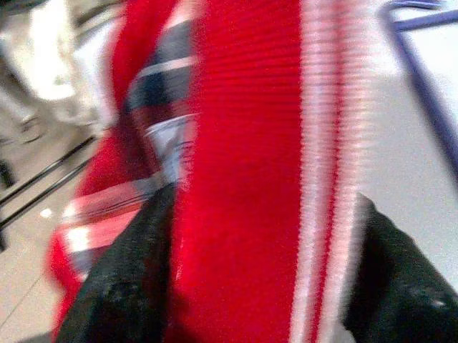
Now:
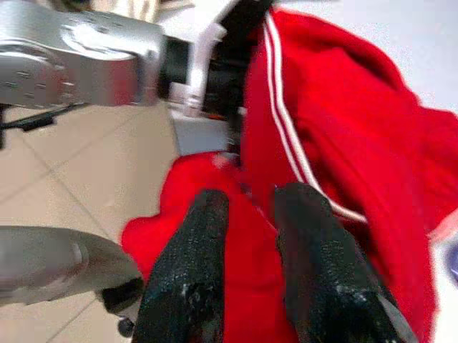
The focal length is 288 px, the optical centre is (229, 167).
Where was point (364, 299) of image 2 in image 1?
on the gripper
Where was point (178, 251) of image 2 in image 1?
on the gripper
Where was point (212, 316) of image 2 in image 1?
on the gripper
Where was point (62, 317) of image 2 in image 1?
out of view
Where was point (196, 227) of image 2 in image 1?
on the gripper
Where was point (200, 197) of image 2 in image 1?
on the gripper
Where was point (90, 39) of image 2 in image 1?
out of view
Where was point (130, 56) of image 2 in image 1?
out of view
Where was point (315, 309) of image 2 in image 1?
on the gripper
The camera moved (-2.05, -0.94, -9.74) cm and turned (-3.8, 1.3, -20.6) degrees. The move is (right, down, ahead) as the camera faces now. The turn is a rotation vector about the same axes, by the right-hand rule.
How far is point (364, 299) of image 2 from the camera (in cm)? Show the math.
Same point in image 1: it moves with the camera, so can't triangulate
Depth ~ 5.4 cm
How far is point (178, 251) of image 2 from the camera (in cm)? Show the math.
Same point in image 1: it moves with the camera, so can't triangulate
Depth ~ 6.5 cm
